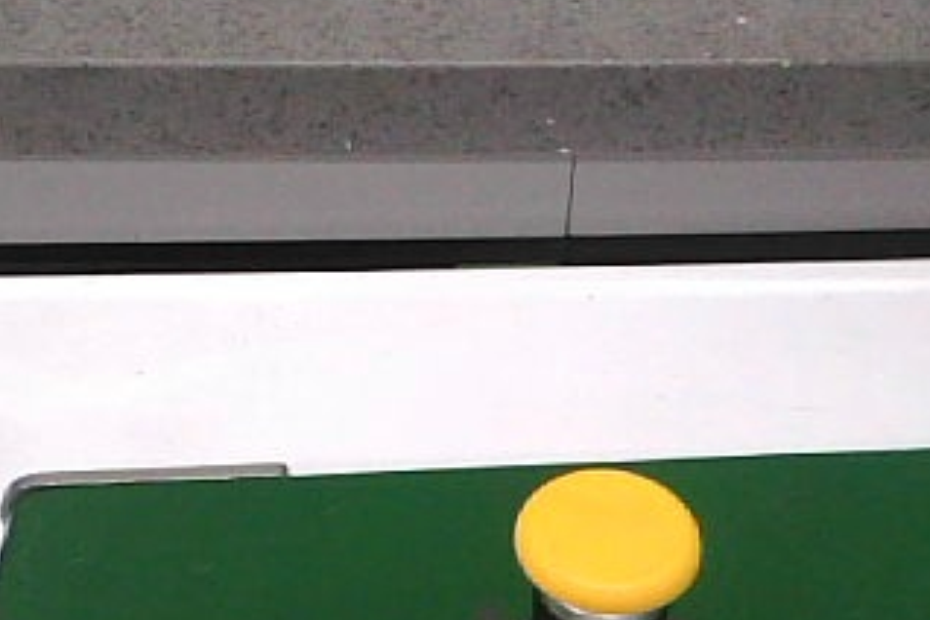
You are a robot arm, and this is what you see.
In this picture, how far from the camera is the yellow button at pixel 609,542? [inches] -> About 11.6 in
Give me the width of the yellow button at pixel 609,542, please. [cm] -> About 3.8 cm
